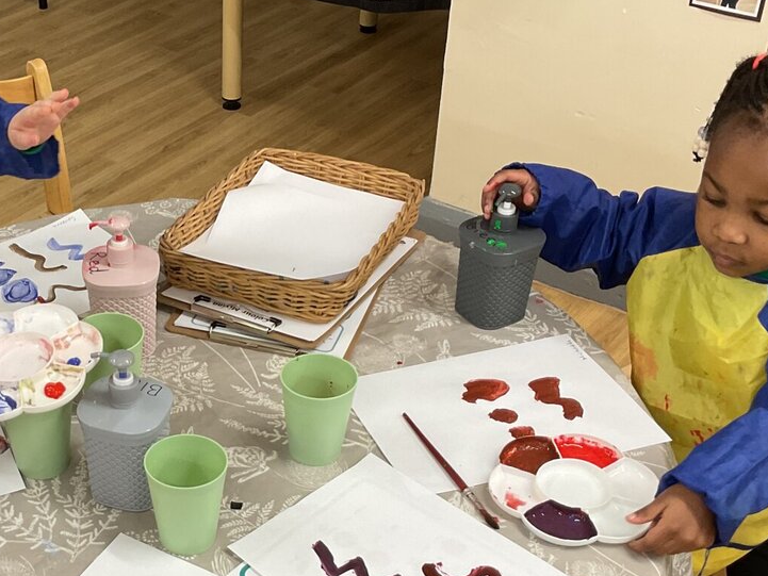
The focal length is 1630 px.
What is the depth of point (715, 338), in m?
1.741
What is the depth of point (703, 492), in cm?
148.4
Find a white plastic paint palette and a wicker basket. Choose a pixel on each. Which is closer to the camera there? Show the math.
White plastic paint palette: at (19, 363), depth ≈ 155.5 cm
Wicker basket: at (278, 286), depth ≈ 173.8 cm
Comparison: 155.5 < 173.8
Closer: white plastic paint palette
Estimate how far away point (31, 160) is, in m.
1.979
